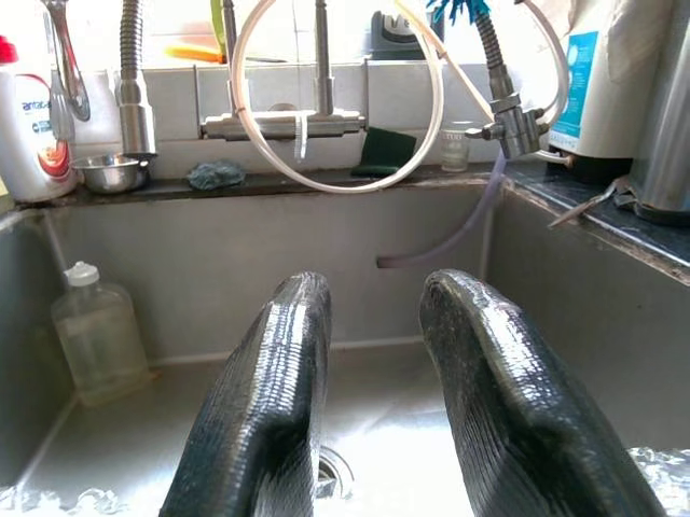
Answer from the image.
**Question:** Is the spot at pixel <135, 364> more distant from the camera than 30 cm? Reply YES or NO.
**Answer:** YES

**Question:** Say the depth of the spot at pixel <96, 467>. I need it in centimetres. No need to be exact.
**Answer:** 42

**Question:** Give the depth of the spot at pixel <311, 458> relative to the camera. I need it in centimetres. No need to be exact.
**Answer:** 6

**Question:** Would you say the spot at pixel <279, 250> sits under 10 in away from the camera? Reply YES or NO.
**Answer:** NO

